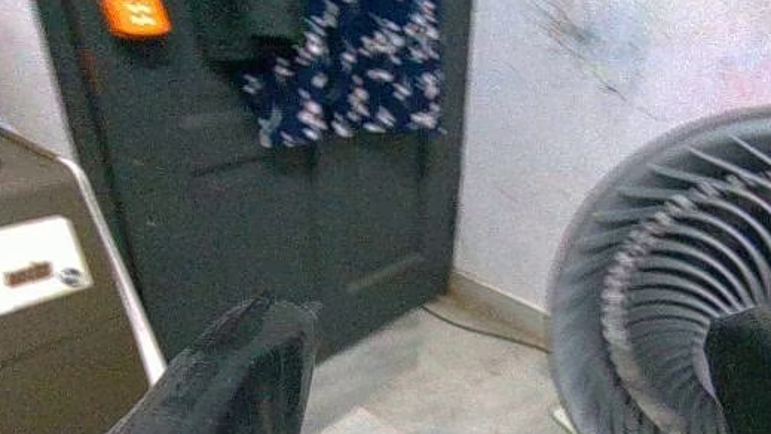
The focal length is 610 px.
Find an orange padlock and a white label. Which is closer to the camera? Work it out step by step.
Orange padlock: pixel (135, 17), depth ~ 77.7 cm
White label: pixel (37, 262), depth ~ 40.1 cm
Compare the depths: 40.1 < 77.7
Closer: white label
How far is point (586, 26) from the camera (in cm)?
112.3
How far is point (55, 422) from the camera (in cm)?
42.3
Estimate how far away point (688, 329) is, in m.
0.336
